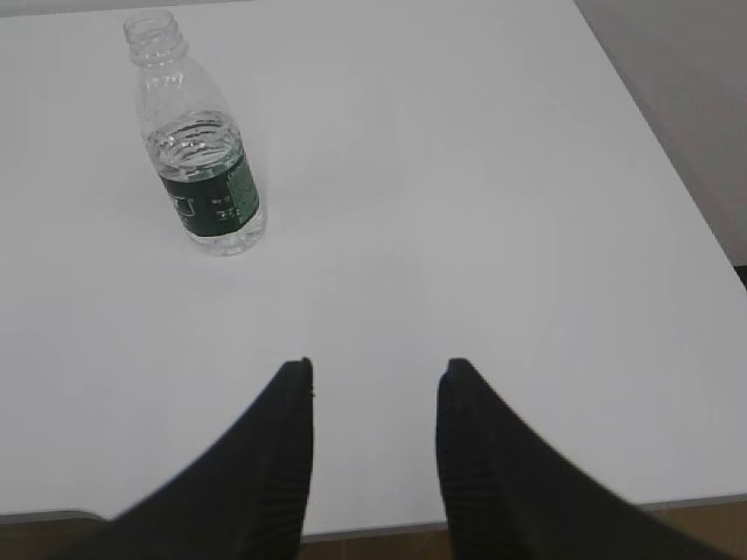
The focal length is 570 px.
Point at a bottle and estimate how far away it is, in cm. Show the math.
Position in the image: (200, 145)
Opposite edges: (149, 152), (229, 113)
Size in pixels = √((229 - 149)² + (152 - 113)²) = 89 px
True size ≈ 5.6 cm
Distance from the camera = focal length · true size / size in pixels = 570 · 5.6 / 89 = 35.9 cm
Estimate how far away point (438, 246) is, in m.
0.435
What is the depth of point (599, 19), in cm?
70.2
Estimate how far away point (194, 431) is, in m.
0.347
